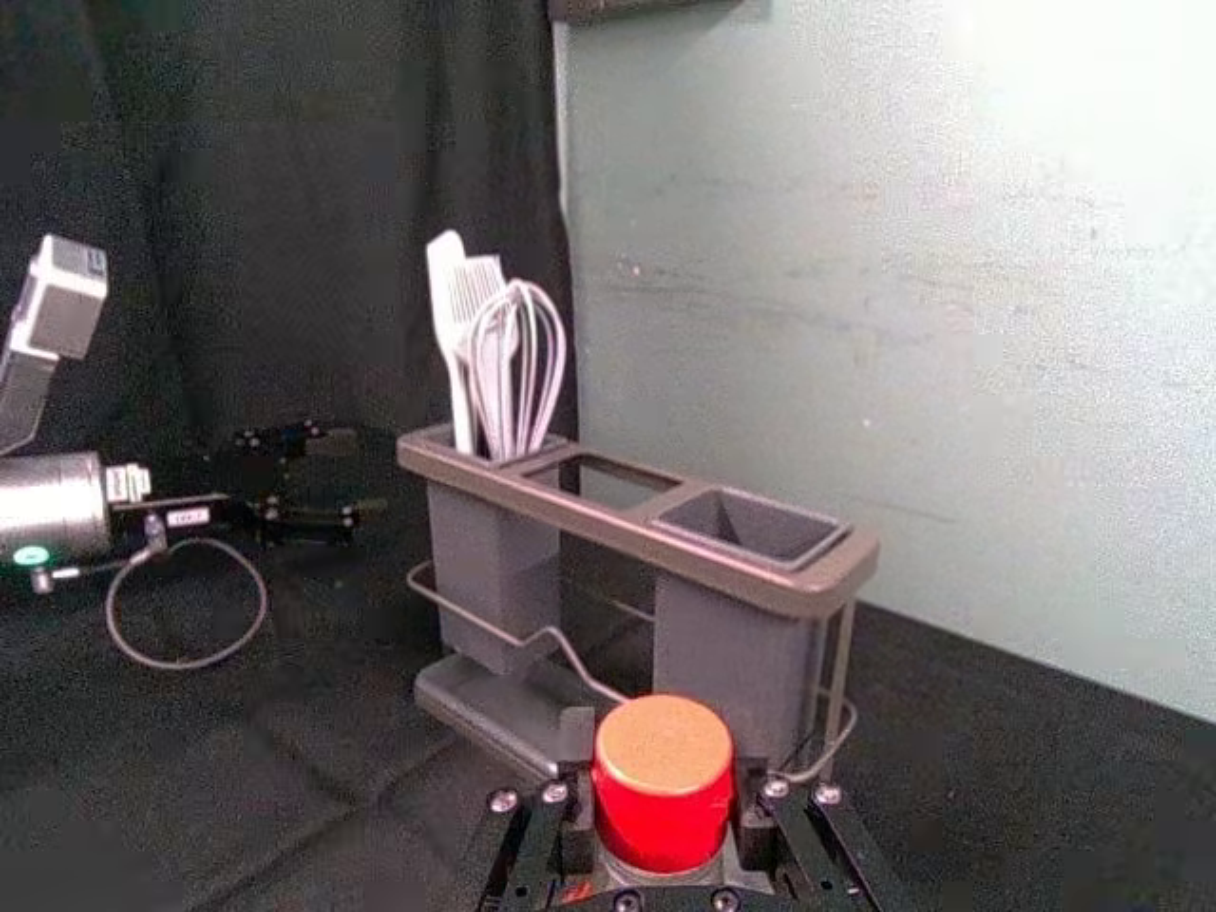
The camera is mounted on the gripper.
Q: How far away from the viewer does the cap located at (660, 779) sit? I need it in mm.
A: Depth: 133 mm.
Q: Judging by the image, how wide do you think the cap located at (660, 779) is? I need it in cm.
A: About 2.6 cm across.
